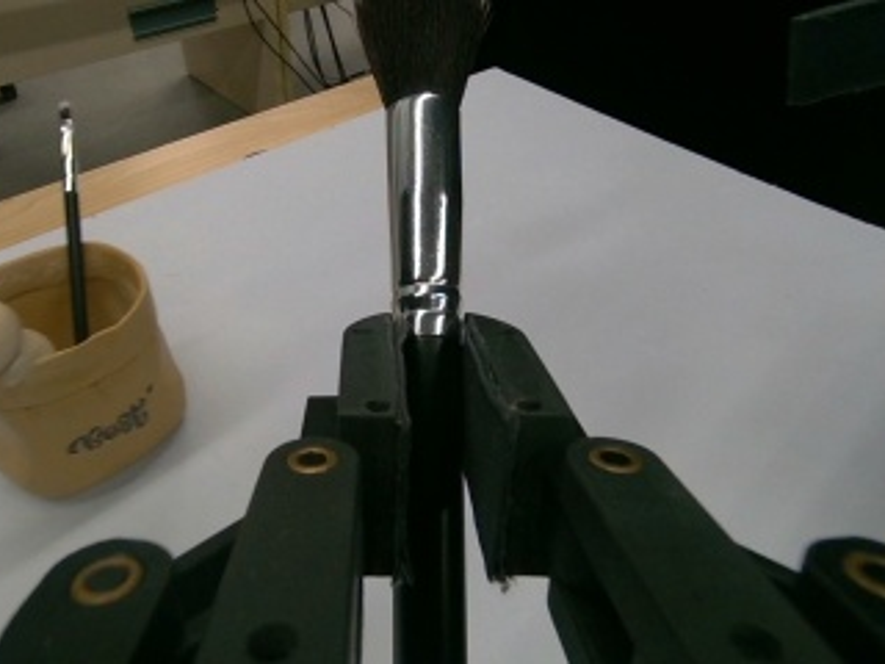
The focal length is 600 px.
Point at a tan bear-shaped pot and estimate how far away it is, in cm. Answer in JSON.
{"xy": [81, 405], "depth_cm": 22.5}
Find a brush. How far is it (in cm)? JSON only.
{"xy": [76, 269], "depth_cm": 24.8}
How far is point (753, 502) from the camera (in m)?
0.256
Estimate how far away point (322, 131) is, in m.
0.487
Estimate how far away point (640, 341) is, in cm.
32.3
